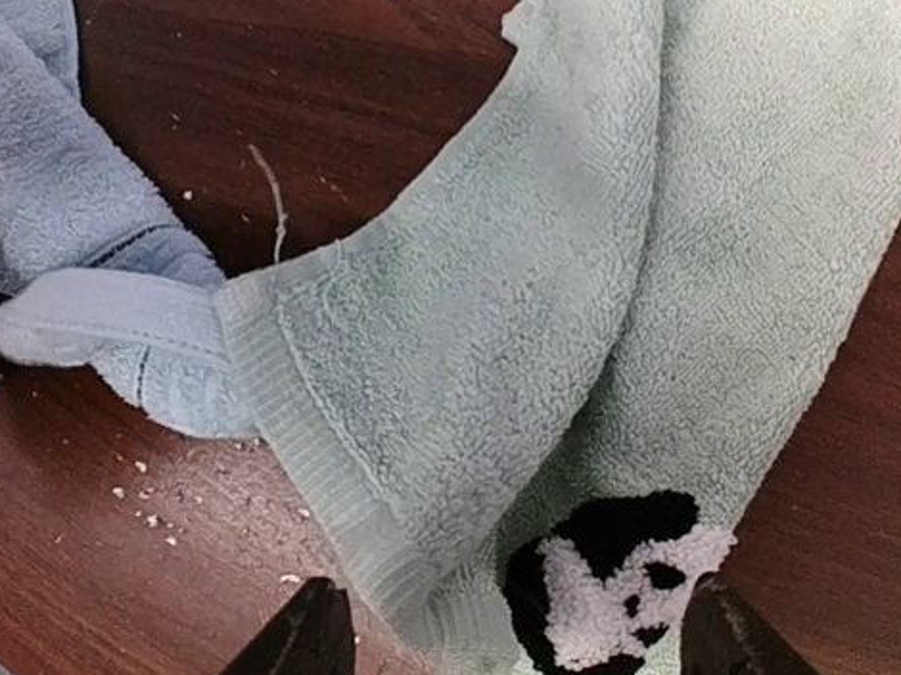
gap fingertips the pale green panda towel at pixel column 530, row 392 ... 55 millimeters
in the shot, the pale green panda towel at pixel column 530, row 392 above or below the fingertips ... above
